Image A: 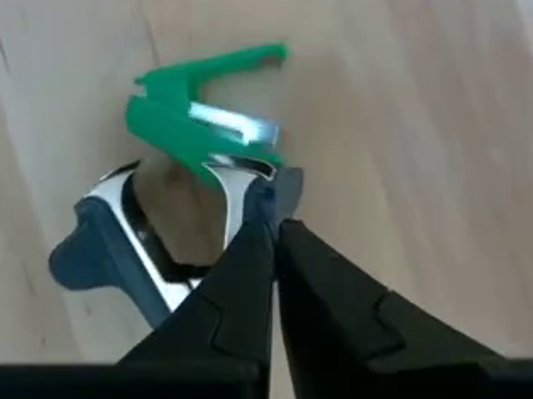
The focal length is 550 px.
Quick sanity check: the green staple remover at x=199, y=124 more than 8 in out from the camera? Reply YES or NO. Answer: NO.
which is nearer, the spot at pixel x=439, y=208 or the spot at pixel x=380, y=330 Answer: The spot at pixel x=380, y=330.
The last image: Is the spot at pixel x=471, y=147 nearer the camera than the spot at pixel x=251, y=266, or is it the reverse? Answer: The spot at pixel x=251, y=266.
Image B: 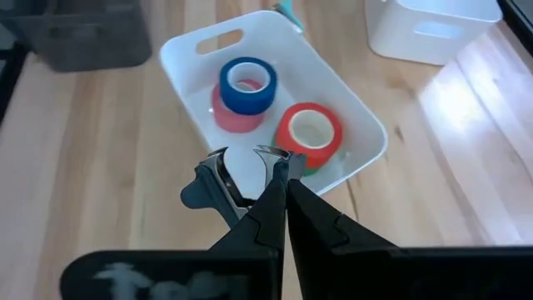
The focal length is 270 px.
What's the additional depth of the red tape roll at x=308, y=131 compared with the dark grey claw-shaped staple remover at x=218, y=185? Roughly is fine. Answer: 5 in.
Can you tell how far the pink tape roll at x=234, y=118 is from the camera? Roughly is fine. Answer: 11 in.
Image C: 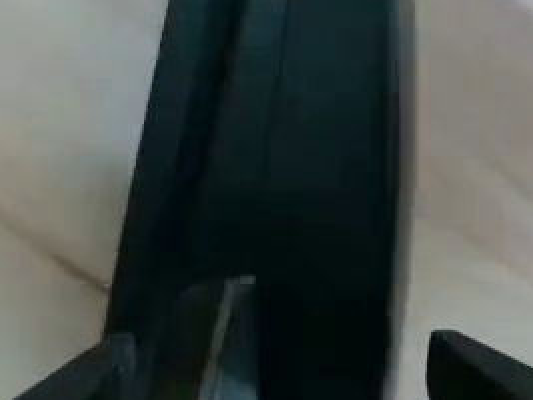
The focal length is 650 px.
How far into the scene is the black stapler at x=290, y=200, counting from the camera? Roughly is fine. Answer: 4 in.
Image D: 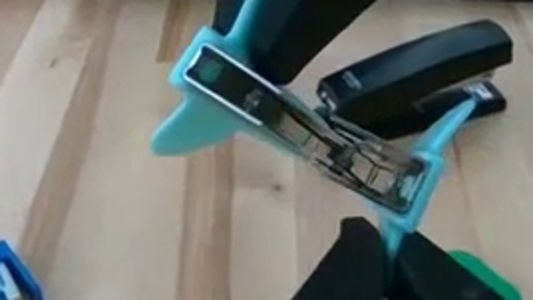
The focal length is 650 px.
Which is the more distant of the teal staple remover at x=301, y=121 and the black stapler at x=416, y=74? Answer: The black stapler.
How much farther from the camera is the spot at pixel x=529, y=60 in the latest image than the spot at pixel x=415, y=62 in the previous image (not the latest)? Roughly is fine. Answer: 12 in.
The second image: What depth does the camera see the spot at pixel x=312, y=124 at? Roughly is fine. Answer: 10 in.
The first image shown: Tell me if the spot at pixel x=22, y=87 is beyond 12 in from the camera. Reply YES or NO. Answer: NO.
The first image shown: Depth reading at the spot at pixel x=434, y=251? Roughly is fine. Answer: 5 in.
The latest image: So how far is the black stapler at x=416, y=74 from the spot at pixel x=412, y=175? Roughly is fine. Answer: 11 in.
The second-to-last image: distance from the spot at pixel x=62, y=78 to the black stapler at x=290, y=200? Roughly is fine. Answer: 2 in.
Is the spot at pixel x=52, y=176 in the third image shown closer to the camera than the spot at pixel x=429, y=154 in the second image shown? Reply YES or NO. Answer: YES.
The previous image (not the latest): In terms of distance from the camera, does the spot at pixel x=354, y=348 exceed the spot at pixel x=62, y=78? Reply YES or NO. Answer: NO.
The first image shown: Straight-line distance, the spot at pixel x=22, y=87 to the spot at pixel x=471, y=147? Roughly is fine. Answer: 4 in.
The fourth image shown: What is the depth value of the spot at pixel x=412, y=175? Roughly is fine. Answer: 4 in.
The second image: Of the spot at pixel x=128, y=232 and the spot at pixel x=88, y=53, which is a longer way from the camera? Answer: The spot at pixel x=88, y=53.
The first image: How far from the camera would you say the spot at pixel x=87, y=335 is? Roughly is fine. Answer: 6 in.
